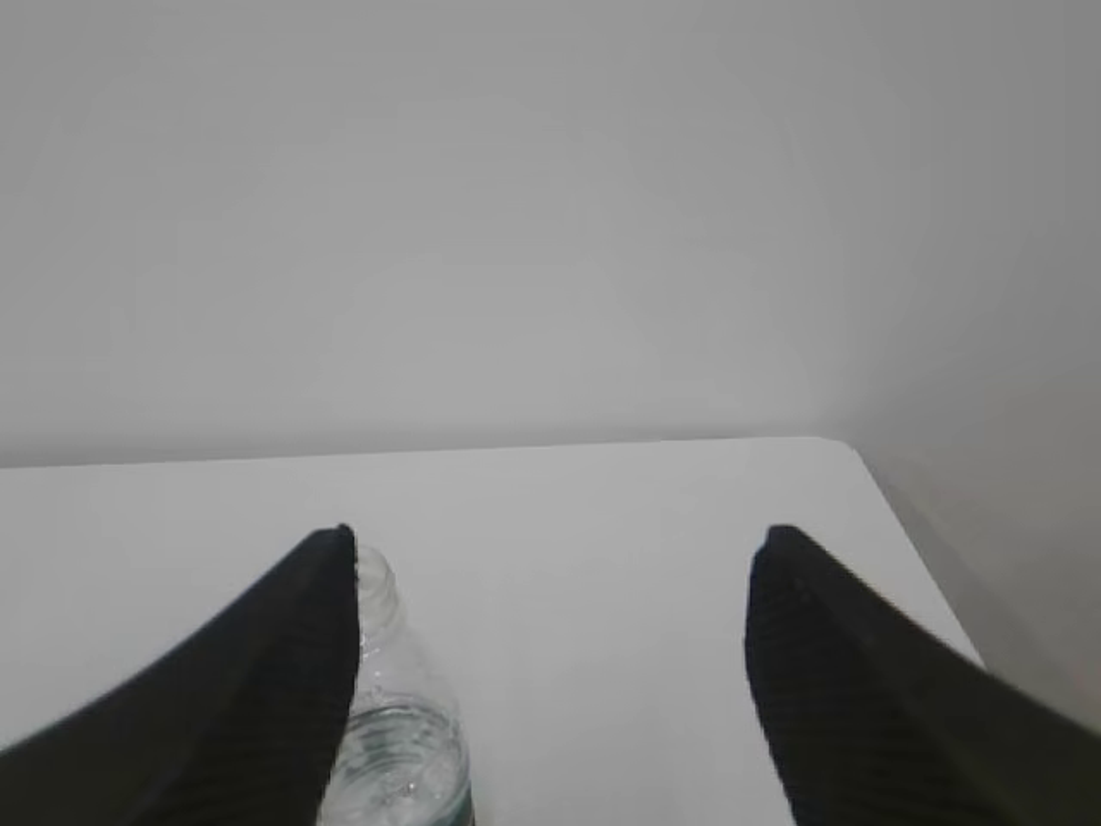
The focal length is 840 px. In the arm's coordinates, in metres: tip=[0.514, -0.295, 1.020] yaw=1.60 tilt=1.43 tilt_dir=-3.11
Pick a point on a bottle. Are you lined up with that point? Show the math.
Bottle: pixel (403, 758)
Where the gripper would land, going straight down: below the image
Offset right in the image ~ -0.048 m
Offset up in the image ~ 0.076 m
Image right, in the arm's axes = (cos(yaw), sin(yaw)) = (cos(1.60), sin(1.60)) = (-0.029, 1.000)
Image up, in the arm's axes = (-sin(yaw), cos(yaw)) = (-1.000, -0.029)
Move = offset right * image right + offset up * image up = -0.048 * (-0.029, 1.000) + 0.076 * (-1.000, -0.029) = (-0.075, -0.050) m
Goal = tip + move = (0.514, -0.295) + (-0.075, -0.050) = (0.439, -0.345) m
Length of the move = sqrt((-0.075)**2 + (-0.050)**2) = 0.090 m
Lined up (within 0.02 m)? 0.090 >= 0.02, so no
